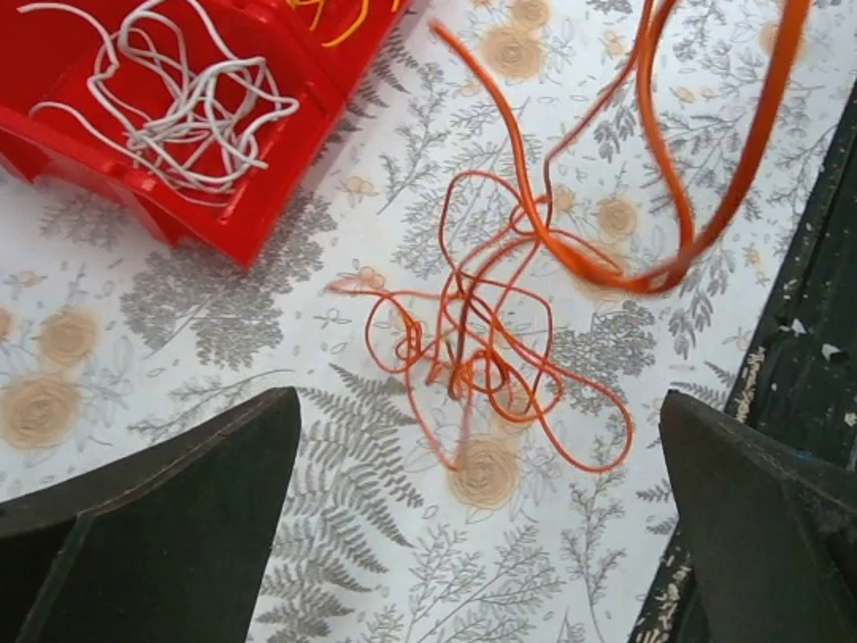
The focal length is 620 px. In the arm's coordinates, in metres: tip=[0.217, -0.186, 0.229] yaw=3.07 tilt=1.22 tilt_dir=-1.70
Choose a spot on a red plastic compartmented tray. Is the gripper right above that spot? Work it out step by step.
Red plastic compartmented tray: at (45, 48)
Going straight down, the gripper lands at: (426, 487)
Error right in the image ≈ -0.229 m
Error up in the image ≈ 0.233 m
Image right, in the arm's axes = (cos(yaw), sin(yaw)) = (cos(3.07), sin(3.07)) = (-0.997, 0.072)
Image up, in the arm's axes = (-sin(yaw), cos(yaw)) = (-0.072, -0.997)
Move = error right × image right + error up × image up = -0.229 × (-0.997, 0.072) + 0.233 × (-0.072, -0.997) = (0.212, -0.249) m
Target = tip + move = (0.217, -0.186) + (0.212, -0.249) = (0.429, -0.435) m
Distance to move = √(0.212² + (-0.249)²) = 0.327 m
Lined up (within 0.02 m)? 0.327 ≥ 0.02, so no
